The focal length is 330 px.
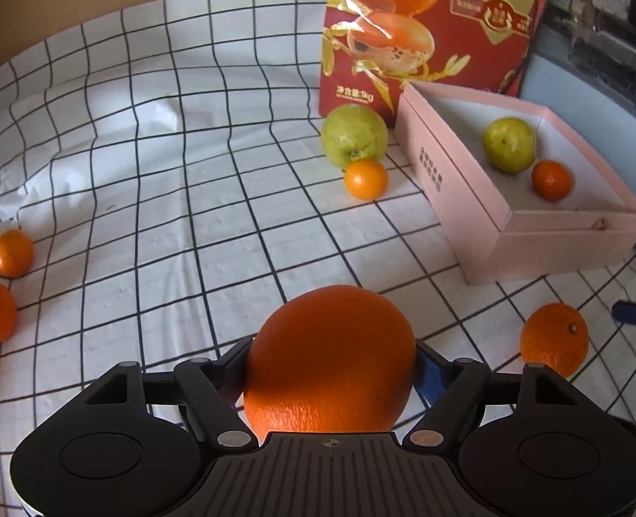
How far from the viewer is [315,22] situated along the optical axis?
0.986 ft

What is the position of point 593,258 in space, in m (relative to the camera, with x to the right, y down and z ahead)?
(0.231, -0.002, 0.203)

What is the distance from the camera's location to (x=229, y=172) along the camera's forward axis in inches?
10.87

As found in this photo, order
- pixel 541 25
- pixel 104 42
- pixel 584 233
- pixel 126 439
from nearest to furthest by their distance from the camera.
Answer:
1. pixel 126 439
2. pixel 584 233
3. pixel 104 42
4. pixel 541 25

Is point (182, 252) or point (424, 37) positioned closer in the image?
point (182, 252)

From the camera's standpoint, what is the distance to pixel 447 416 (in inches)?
2.55

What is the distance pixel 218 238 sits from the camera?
22.6 cm

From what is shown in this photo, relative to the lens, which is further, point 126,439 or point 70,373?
point 70,373

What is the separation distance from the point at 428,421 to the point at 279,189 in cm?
22.6

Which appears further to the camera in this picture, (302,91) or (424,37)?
(302,91)

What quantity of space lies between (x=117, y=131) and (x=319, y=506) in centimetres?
32.1

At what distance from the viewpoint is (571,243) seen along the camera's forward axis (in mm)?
180

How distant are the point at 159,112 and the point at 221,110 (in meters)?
0.062

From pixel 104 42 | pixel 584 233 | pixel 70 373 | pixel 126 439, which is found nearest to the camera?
pixel 126 439

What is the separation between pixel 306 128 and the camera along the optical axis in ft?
1.079

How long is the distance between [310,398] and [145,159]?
26.7 cm

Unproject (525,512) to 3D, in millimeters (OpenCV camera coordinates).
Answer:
(34, 42, 33)

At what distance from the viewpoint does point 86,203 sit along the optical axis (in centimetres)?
24.6

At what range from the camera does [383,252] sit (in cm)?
22.1

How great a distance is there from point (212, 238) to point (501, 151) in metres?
0.273

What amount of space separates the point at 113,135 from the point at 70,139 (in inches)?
2.09

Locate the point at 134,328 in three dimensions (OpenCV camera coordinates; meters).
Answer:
(-0.115, 0.043, 0.178)

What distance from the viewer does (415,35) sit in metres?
0.250
